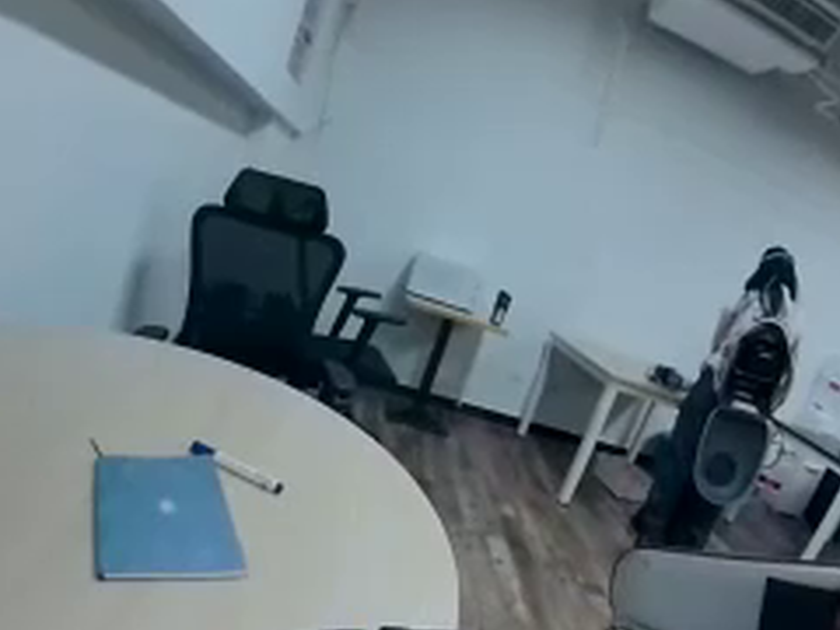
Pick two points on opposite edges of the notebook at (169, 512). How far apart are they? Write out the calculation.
Real size ≈ 15.9 cm
Edge pixels: (92, 512), (229, 512)
Size in the image = 229 - 92 = 137 px
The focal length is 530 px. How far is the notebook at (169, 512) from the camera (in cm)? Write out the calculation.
Depth = focal length * real size / size in the image = 530 * 15.9 / 137 = 61.5 cm
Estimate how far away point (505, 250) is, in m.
3.47
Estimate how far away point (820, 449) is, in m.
2.63
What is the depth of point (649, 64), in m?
3.15
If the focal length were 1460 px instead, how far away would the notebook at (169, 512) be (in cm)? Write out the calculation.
Depth = focal length * real size / size in the image = 1460 * 15.9 / 137 = 169.4 cm
